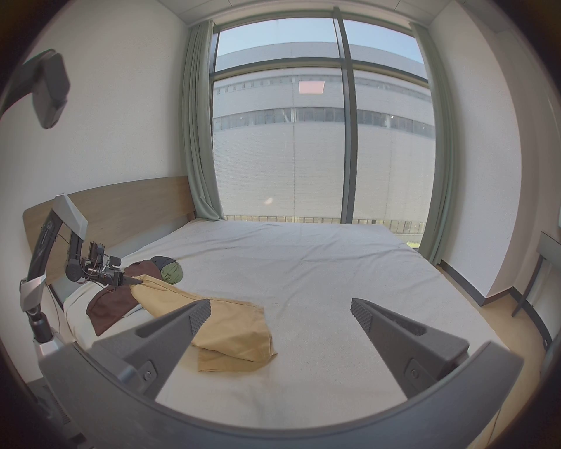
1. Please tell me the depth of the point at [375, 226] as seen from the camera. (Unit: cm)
About 127.4 cm.
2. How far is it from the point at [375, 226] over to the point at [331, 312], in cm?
roughly 113.0 cm
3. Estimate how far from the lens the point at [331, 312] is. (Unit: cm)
The camera is 45.0 cm from the point at [331, 312].
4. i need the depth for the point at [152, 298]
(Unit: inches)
Roughly 13.8 in.
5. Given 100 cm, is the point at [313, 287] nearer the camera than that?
Yes.
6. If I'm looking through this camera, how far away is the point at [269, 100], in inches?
About 48.6 in from the camera.
